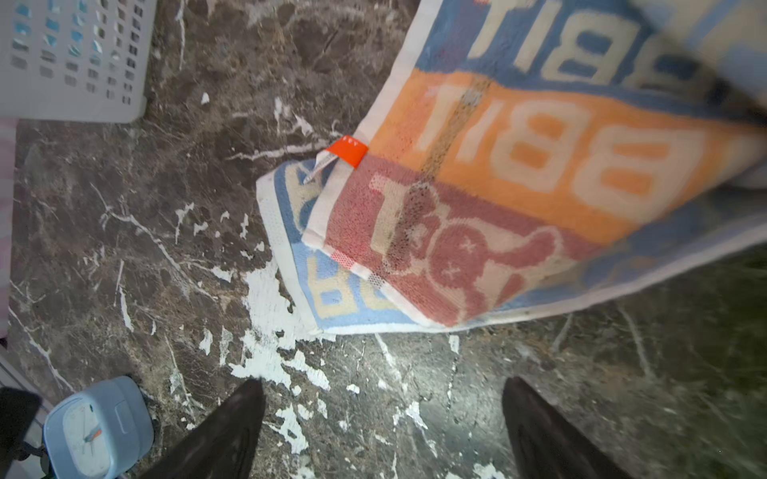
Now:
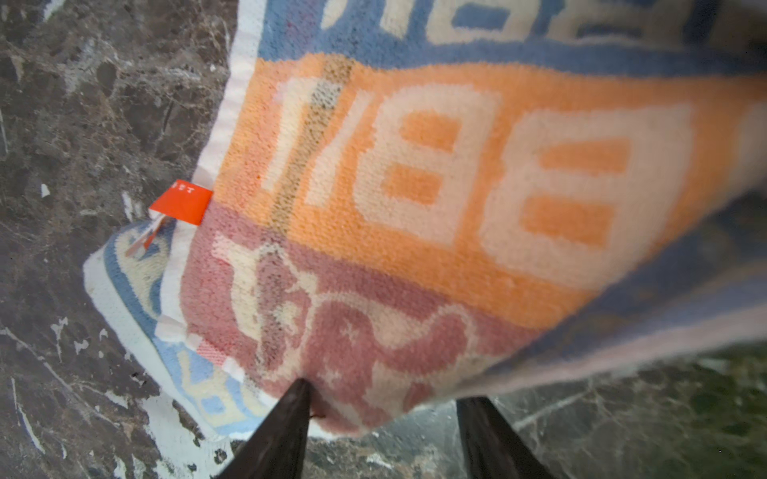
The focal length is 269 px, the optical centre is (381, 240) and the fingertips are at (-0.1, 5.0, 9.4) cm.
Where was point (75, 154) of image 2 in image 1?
[241, 69]
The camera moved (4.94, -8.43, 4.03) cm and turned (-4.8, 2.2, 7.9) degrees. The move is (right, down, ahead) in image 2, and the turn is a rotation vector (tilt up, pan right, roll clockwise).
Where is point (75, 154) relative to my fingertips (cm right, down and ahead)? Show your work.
In image 1: (241, 69)
Lens distortion: small
Without the rotation = (241, 69) rotated by (4.8, -2.2, -7.9) degrees = (193, 55)
Disparity in x = 193 - 75 = 118 px
Pixels from centre = 193 - 381 = -188 px
Depth = (focal length * move right - pixels from centre * move ahead) / disparity = (269 * 4.94 - (-188) * 4.03) / 118 = (1328.86 - (-757.64)) / 118 = 2086.5 / 118 = 17.7 cm
Right of the camera ≈ -20.2 cm
Down from the camera ≈ -5.3 cm
Offset = (right, down, depth) - fingertips = (-20.2, -5.3, 17.7) - (-0.1, 5.0, 9.4) = (-20.1, -10.3, 8.3) cm
If I closed now, would that point be between the fingertips? no
